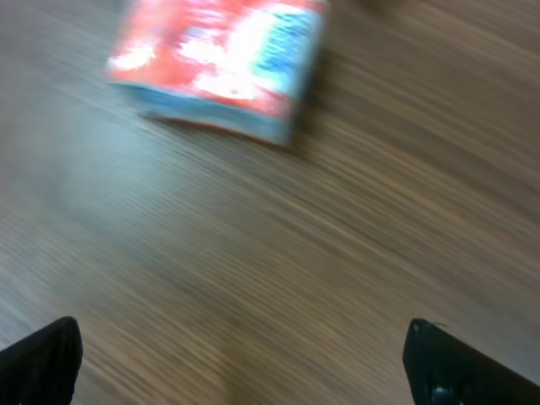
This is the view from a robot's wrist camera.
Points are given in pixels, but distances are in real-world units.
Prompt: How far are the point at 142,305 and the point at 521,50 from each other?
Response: 0.199m.

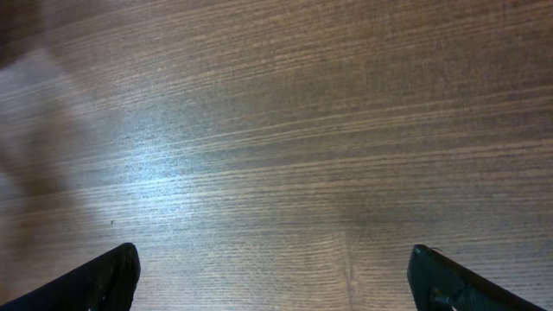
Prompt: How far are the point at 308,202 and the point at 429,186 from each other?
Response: 0.071m.

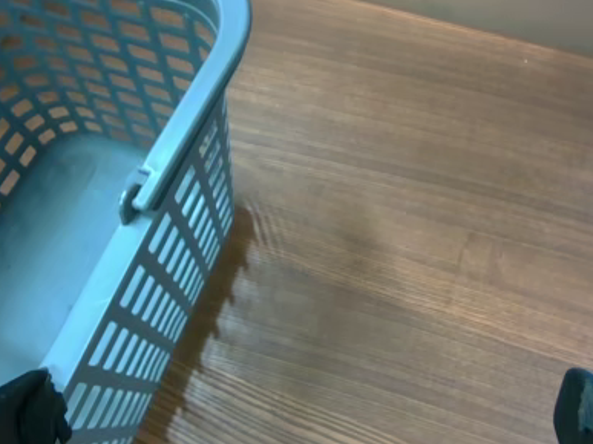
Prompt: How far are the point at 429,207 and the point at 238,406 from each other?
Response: 0.285m.

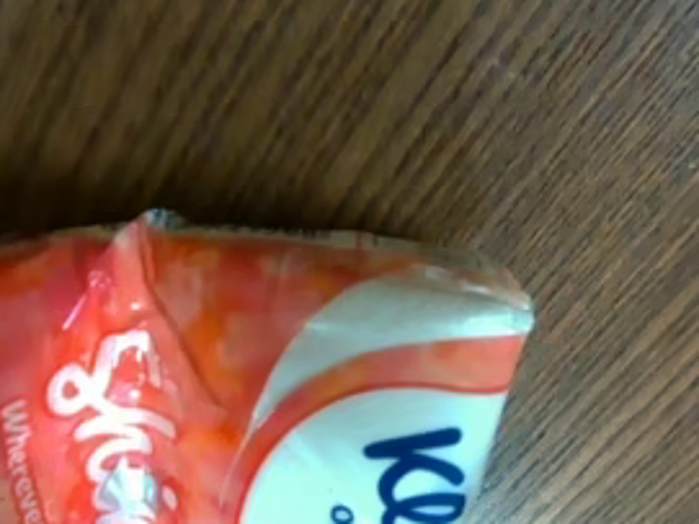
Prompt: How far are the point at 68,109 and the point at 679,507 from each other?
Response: 0.099m.

